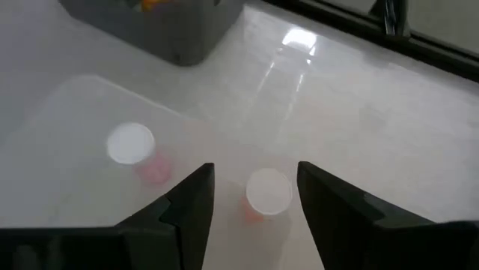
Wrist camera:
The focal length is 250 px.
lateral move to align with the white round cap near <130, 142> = 3 in left
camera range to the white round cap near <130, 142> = 6 in
